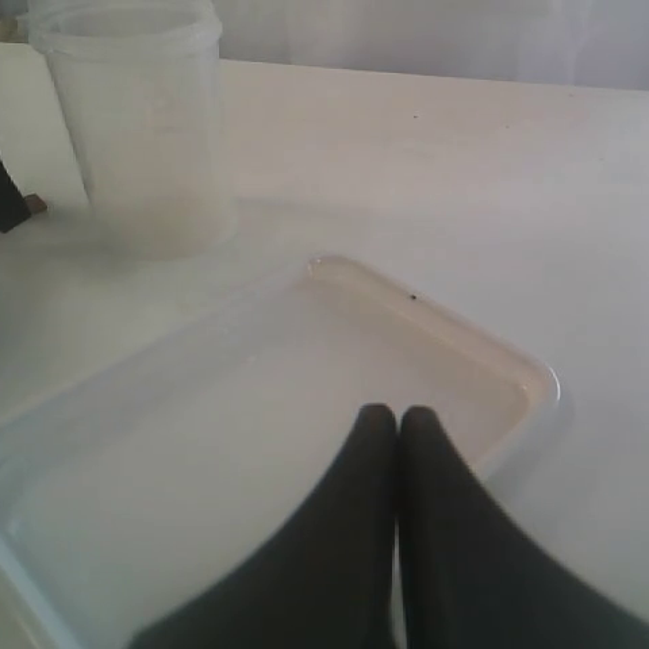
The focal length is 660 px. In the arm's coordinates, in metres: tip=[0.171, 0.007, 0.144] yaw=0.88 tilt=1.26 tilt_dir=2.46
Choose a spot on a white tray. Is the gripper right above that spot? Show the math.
White tray: at (138, 486)
Going straight down, the gripper lands: below the picture
Offset right in the picture ≈ -0.103 m
Offset up in the picture ≈ 0.093 m
Picture right, in the arm's axes = (cos(yaw), sin(yaw)) = (cos(0.88), sin(0.88)) = (0.637, 0.771)
Picture up, in the arm's axes = (-sin(yaw), cos(yaw)) = (-0.771, 0.637)
Move = offset right × picture right + offset up × picture up = -0.103 × (0.637, 0.771) + 0.093 × (-0.771, 0.637) = (-0.137, -0.020) m
Goal = tip + move = (0.171, 0.007) + (-0.137, -0.020) = (0.034, -0.013) m
Distance to move = √((-0.137)² + (-0.020)²) = 0.138 m
Lined up (within 0.02 m)? 0.138 ≥ 0.02, so no
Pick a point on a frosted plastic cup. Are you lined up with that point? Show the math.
Frosted plastic cup: at (131, 61)
Going straight down, the gripper lands: below the picture
Offset right in the picture ≈ -0.117 m
Offset up in the picture ≈ 0.231 m
Picture right, in the arm's axes = (cos(yaw), sin(yaw)) = (cos(0.88), sin(0.88)) = (0.637, 0.771)
Picture up, in the arm's axes = (-sin(yaw), cos(yaw)) = (-0.771, 0.637)
Move = offset right × picture right + offset up × picture up = -0.117 × (0.637, 0.771) + 0.231 × (-0.771, 0.637) = (-0.253, 0.057) m
Goal = tip + move = (0.171, 0.007) + (-0.253, 0.057) = (-0.082, 0.064) m
Distance to move = √((-0.253)² + 0.057²) = 0.259 m
Lined up (within 0.02 m)? 0.259 ≥ 0.02, so no
